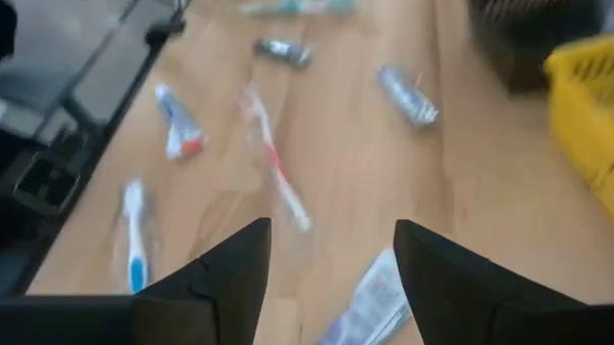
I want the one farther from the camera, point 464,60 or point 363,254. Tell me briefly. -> Seen from the camera, of point 464,60 and point 363,254 the further one is point 464,60.
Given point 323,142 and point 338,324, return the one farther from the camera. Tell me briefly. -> Between point 338,324 and point 323,142, the one that lies farther from the camera is point 323,142.
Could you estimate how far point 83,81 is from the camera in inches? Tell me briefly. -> The camera sees point 83,81 at a depth of 17.6 inches.
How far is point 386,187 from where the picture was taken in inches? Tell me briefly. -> Point 386,187 sits 9.4 inches from the camera.
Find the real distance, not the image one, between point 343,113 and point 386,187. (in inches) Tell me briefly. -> The vector from point 343,113 to point 386,187 has a length of 3.3 inches.
